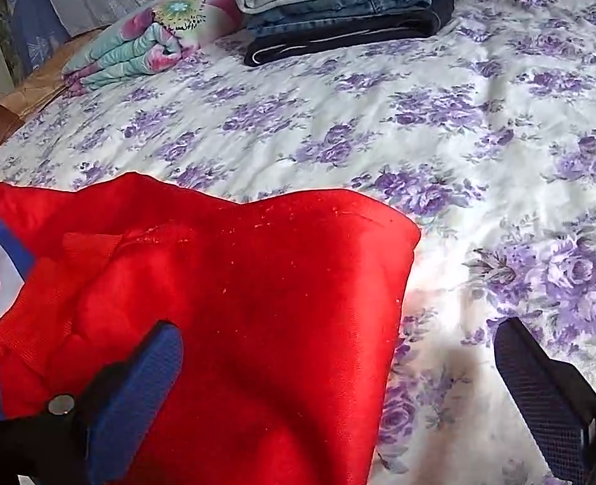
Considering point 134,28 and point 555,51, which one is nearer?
point 555,51

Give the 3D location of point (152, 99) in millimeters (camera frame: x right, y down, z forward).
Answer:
(-191, -178, 451)

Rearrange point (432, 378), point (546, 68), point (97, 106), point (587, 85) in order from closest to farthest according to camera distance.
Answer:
1. point (432, 378)
2. point (587, 85)
3. point (546, 68)
4. point (97, 106)

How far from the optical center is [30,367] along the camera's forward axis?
14.3 centimetres

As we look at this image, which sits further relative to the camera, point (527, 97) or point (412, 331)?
point (527, 97)

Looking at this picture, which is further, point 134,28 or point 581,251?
point 134,28

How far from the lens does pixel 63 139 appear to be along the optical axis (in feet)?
1.58

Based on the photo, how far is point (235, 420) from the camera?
0.11m

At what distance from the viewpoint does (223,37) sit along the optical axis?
583 millimetres

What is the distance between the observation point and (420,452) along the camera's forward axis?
0.336ft

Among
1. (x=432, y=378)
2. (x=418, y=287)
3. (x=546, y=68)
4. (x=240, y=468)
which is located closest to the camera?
(x=240, y=468)

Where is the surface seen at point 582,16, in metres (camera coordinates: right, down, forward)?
(0.336, -0.269, 0.315)

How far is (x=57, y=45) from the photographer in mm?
1190

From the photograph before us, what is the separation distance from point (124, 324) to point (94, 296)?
2.0cm

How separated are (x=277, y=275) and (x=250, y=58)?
1.397 ft

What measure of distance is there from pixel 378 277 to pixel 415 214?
6.2 cm

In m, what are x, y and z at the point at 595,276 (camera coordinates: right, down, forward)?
(0.114, 0.016, 0.119)

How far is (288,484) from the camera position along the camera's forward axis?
0.292 ft

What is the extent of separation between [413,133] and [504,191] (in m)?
0.07

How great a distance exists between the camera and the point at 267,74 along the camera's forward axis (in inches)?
16.06

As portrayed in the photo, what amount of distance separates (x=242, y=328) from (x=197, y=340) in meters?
0.02

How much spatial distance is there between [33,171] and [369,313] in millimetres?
512

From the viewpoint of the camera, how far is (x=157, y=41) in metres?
0.55
